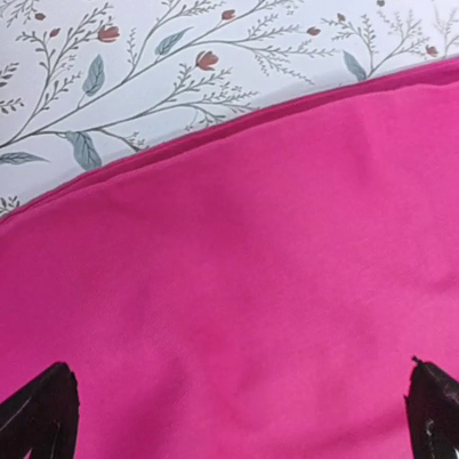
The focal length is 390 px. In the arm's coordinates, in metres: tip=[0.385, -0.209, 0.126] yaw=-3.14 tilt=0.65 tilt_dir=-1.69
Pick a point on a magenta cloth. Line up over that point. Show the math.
Magenta cloth: pixel (238, 284)
Going straight down, the gripper lands at: (224, 328)
Gap right in the picture ≈ 0.007 m
Gap up in the picture ≈ 0.024 m
Picture right, in the arm's axes = (cos(yaw), sin(yaw)) = (cos(-3.14), sin(-3.14)) = (-1.000, -0.002)
Picture up, in the arm's axes = (-sin(yaw), cos(yaw)) = (0.002, -1.000)
Move = gap right × picture right + gap up × picture up = 0.007 × (-1.000, -0.002) + 0.024 × (0.002, -1.000) = (-0.007, -0.024) m
New position = tip + move = (0.385, -0.209) + (-0.007, -0.024) = (0.378, -0.233) m
Length of the move = √((-0.007)² + (-0.024)²) = 0.025 m
Lined up before the move (within 0.02 m)? 0.025 ≥ 0.02, so no
